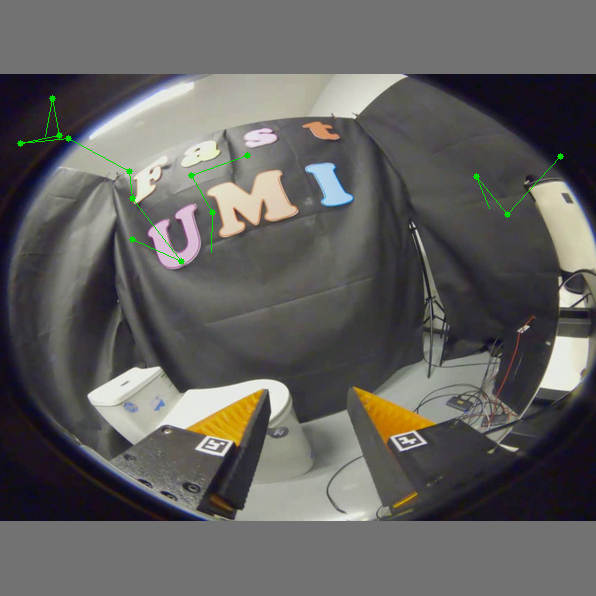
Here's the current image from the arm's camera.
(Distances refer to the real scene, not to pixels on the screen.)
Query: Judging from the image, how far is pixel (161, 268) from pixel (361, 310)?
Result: about 88.8 cm
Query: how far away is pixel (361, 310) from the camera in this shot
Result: about 77.3 cm
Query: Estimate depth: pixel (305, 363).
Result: about 78.0 cm
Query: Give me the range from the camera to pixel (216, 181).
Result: about 70.5 cm
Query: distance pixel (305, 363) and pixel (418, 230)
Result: about 85.3 cm
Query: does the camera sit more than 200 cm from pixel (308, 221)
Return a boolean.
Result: false
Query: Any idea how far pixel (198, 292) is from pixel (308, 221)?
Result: about 55.3 cm
